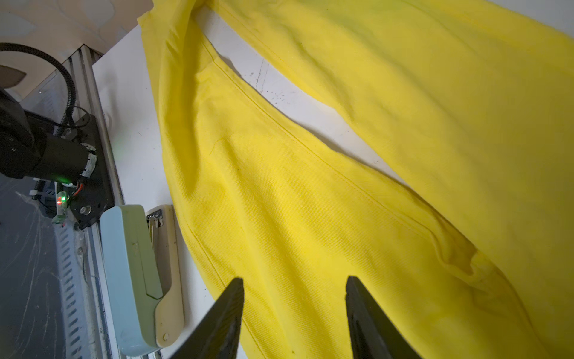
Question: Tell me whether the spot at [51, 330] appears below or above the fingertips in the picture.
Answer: below

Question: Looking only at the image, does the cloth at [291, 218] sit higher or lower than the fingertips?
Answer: higher

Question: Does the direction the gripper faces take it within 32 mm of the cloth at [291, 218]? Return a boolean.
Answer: false

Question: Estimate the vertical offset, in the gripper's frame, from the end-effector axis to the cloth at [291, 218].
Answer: down 1.9 in

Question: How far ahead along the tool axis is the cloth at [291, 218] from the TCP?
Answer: approx. 4.3 in

